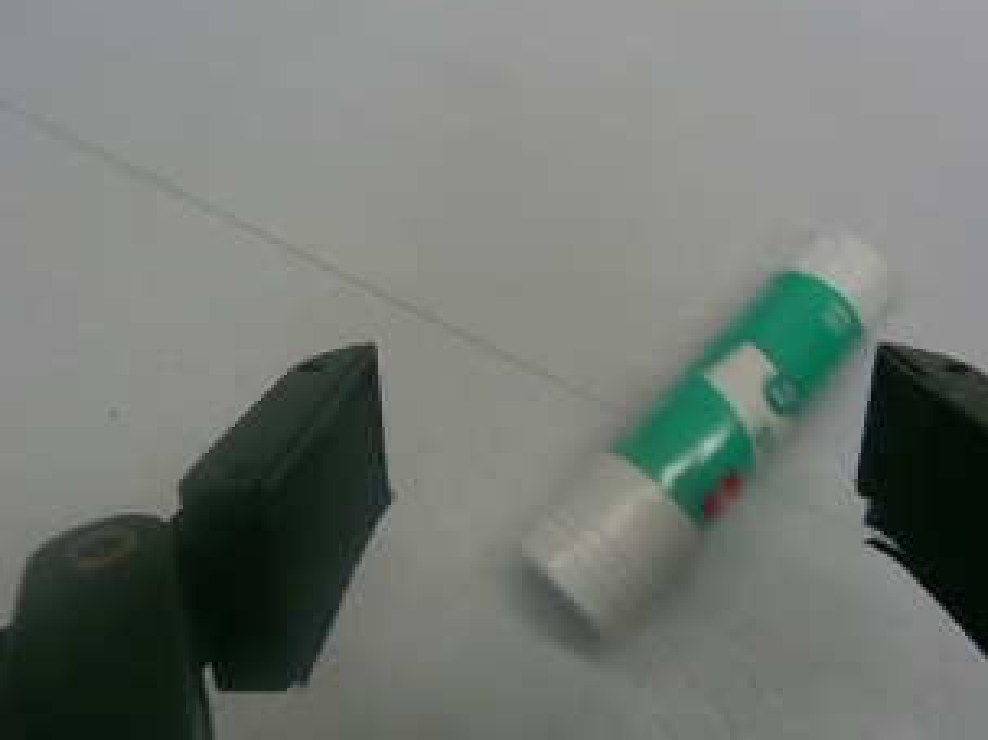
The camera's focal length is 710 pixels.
Query: how big is the green glue stick lengthwise
(Unit: cm)
Result: 9.7 cm
Query: Do you know how wide the green glue stick is? (Unit: cm)
Result: 2.2 cm
Query: Depth estimate for the green glue stick, please. (Unit: cm)
Result: 12.9 cm
